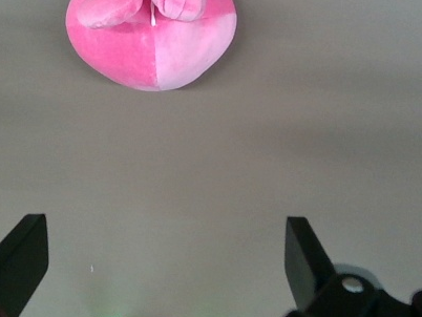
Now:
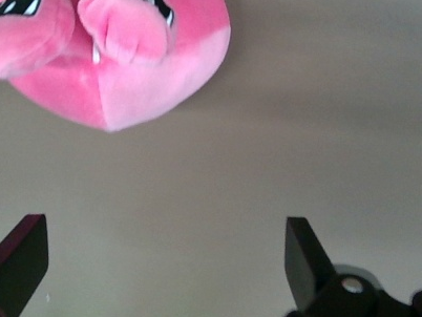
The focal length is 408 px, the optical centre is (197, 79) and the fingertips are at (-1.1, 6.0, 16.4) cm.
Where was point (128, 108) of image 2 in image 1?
[171, 63]
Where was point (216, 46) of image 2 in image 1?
[228, 25]
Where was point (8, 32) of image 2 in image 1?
out of view
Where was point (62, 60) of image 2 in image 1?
[129, 26]
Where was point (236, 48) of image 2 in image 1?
[240, 38]
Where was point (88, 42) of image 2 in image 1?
[148, 12]
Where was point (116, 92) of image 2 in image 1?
[165, 48]
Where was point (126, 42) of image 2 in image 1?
[178, 1]
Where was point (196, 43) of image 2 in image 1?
[215, 18]
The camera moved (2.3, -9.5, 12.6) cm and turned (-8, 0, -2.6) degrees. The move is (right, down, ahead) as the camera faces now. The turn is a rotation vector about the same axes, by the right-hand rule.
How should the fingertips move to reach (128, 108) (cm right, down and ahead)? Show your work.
Match in image 1: (171, 63)
Lens distortion: small
With the camera's turn undone = (171, 63) rotated by (8, 0, 2.6) degrees = (173, 4)
Parallax in y = 4 − 108 = -104 px
Pixels from centre = 4 − 79 = -75 px
Depth = (focal length × move down − pixels from centre × move ahead) / parallax = (408 × (-9.5) − (-75) × 12.6) / (-104) = (-3876 − (-945)) / (-104) = -2931 / (-104) = 28.2 cm
Right of the camera = (x − centre x) × depth / focal length = (128 − 197) × 28.2 / 408 = -4.8 cm
Down from the camera = (y − centre y) × depth / focal length = (108 − 79) × 28.2 / 408 = 2.0 cm
From the fingertips = (right, down, depth) − fingertips = (-4.8, 2.0, 28.2) − (-1.1, 6.0, 16.4) = (-3.7, -4.0, 11.8) cm
Would the fingertips close on that exact spot? no
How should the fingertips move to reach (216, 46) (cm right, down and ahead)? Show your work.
Match in image 1: (228, 25)
Lens distortion: small
With the camera's turn undone = (228, 25) rotated by (8, 0, 2.6) degrees = (233, -33)
Parallax in y = -33 − 46 = -79 px
Pixels from centre = -33 − 79 = -112 px
Depth = (focal length × move down − pixels from centre × move ahead) / parallax = (408 × (-9.5) − (-112) × 12.6) / (-79) = (-3876 − (-1411.2)) / (-79) = -2464.8 / (-79) = 31.2 cm
Right of the camera = (x − centre x) × depth / focal length = (216 − 197) × 31.2 / 408 = 1.5 cm
Down from the camera = (y − centre y) × depth / focal length = (46 − 79) × 31.2 / 408 = -2.5 cm
From the fingertips = (right, down, depth) − fingertips = (1.5, -2.5, 31.2) − (-1.1, 6.0, 16.4) = (2.6, -8.5, 14.8) cm
Would the fingertips close on that exact spot? no
